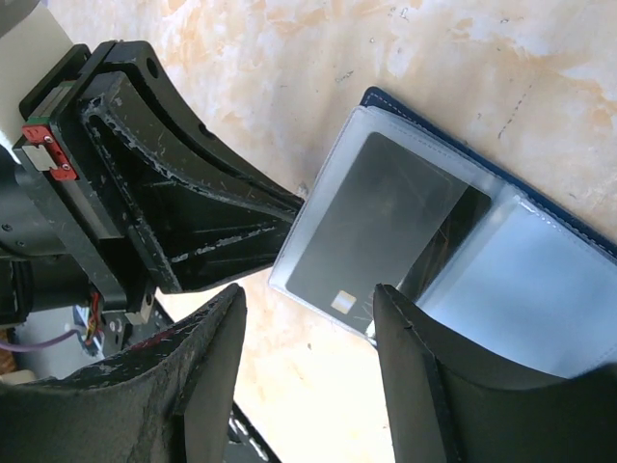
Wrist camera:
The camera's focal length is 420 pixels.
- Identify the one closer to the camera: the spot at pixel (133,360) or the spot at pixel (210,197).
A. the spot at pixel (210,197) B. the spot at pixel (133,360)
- B
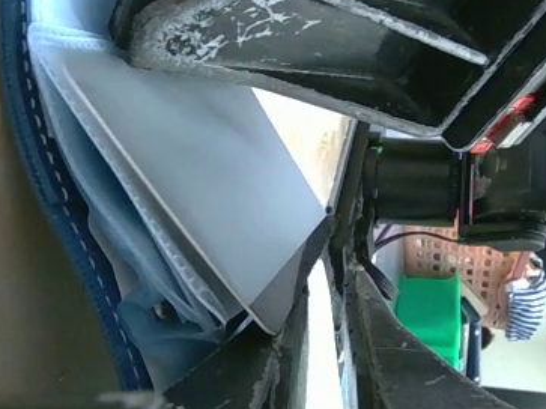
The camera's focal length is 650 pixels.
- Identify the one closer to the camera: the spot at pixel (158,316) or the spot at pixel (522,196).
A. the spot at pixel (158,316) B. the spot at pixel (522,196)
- A
